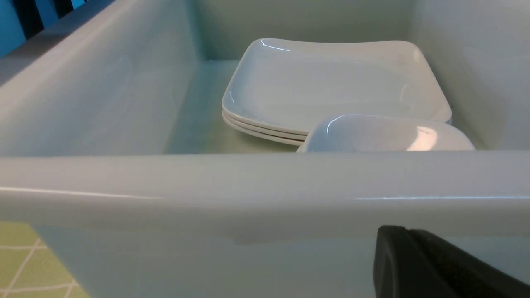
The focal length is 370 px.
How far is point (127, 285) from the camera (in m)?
0.20
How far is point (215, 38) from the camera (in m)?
0.58
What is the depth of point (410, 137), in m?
0.31
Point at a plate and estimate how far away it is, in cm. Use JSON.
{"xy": [300, 82], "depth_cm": 46.3}
